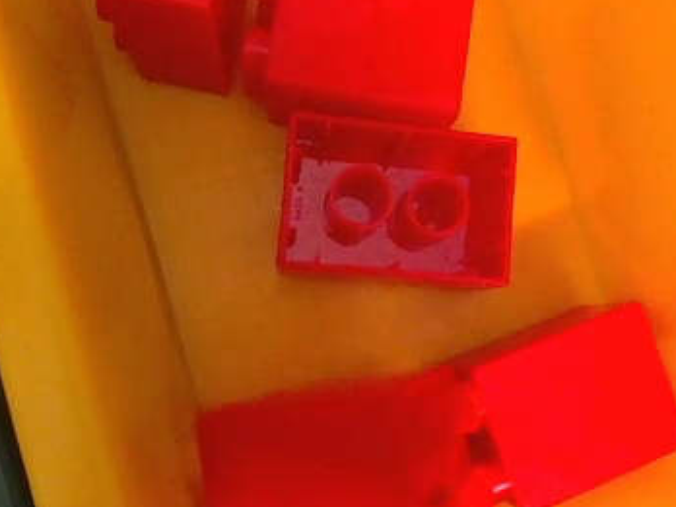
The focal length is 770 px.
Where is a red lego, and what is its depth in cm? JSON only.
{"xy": [364, 24], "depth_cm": 14.7}
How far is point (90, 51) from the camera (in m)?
0.162
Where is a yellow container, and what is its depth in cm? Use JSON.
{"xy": [669, 84], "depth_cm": 13.6}
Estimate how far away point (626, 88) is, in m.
0.149
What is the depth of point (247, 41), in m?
0.145
